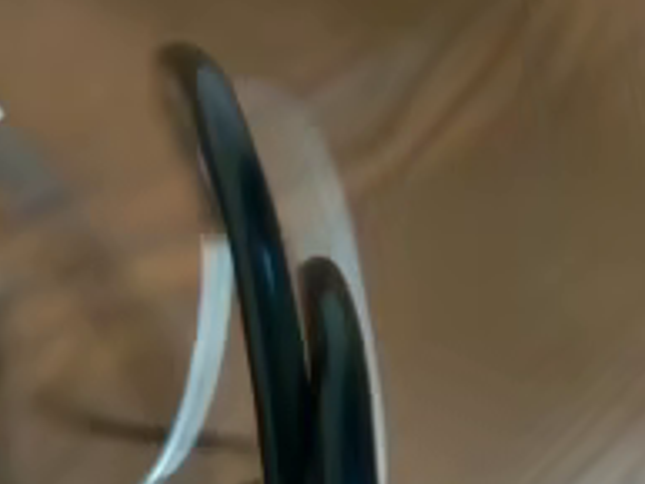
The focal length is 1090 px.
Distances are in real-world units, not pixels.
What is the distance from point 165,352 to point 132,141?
76 mm

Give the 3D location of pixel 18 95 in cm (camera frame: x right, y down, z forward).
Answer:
(-10.2, -4.9, 36.7)

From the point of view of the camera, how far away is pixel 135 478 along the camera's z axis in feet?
1.186

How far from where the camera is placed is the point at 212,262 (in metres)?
0.400

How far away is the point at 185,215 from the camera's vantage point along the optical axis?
39.8 cm

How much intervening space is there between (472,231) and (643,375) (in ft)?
0.433

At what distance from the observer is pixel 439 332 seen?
0.466 meters

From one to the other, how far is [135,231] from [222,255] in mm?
36

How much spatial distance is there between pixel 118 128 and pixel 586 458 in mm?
271

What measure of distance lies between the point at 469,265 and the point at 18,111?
0.701ft

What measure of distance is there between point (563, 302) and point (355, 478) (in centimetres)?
45.6

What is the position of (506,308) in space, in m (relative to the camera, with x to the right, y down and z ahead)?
(0.084, 0.031, 0.497)

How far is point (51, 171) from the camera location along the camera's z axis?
36.9cm

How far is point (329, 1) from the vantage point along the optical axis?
18.43 inches

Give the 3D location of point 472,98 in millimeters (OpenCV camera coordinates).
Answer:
(70, -66, 513)

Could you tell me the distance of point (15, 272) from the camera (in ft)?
1.153

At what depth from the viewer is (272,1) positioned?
44.7cm

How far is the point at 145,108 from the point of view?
0.398 m
